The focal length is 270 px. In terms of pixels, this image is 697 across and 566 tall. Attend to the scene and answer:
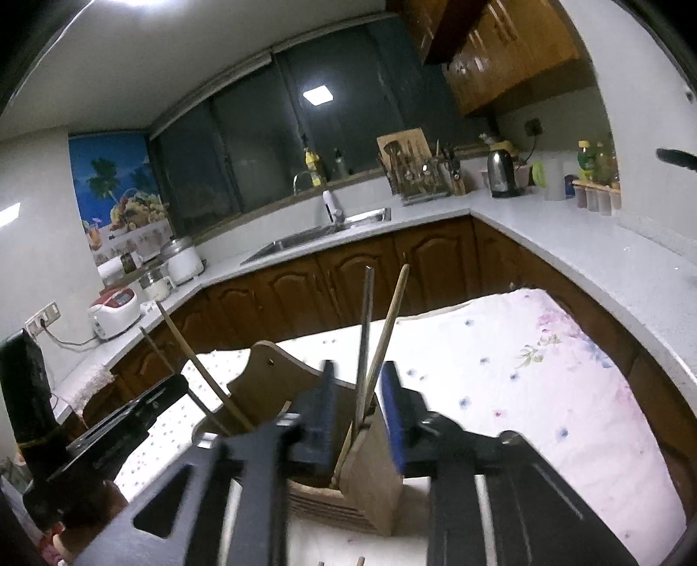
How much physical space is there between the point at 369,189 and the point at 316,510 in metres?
1.618

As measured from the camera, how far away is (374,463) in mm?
153

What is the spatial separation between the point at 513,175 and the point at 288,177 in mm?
1418

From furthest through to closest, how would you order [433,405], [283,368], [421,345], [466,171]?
1. [466,171]
2. [421,345]
3. [433,405]
4. [283,368]

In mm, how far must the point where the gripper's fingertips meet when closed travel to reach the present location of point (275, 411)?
118

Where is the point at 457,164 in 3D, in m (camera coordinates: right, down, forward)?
(0.576, -0.743, 1.271)

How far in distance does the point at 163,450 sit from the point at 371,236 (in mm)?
1059

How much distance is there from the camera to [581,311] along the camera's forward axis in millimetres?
361

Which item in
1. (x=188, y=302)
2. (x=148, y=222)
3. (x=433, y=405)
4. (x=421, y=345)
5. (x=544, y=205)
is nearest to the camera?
(x=433, y=405)

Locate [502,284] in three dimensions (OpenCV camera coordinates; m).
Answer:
(0.536, -0.051, 0.856)

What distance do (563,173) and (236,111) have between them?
6.854 ft

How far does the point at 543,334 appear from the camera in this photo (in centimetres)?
32.7

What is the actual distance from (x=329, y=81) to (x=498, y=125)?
1.199m

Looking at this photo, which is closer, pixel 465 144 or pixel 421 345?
pixel 421 345

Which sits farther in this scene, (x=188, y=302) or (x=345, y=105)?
(x=345, y=105)

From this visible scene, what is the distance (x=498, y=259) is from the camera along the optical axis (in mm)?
853

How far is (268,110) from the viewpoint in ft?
4.956

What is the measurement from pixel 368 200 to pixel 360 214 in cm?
11.6

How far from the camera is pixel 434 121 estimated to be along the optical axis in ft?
4.683

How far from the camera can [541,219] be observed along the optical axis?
0.627 meters

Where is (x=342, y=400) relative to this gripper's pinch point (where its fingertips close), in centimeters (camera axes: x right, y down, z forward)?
(-0.8, 3.3, 4.6)

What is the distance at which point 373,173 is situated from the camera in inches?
59.27

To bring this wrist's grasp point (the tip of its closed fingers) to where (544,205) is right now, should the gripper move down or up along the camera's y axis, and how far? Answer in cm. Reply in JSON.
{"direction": "up", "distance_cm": 38.0}

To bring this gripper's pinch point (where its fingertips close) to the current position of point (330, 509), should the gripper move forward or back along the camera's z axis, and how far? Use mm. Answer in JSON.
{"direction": "forward", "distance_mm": 24}

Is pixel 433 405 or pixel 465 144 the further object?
pixel 465 144

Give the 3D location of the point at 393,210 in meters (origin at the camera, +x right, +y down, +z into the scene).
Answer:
(0.224, -0.493, 1.425)

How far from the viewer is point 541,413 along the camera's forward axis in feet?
0.741
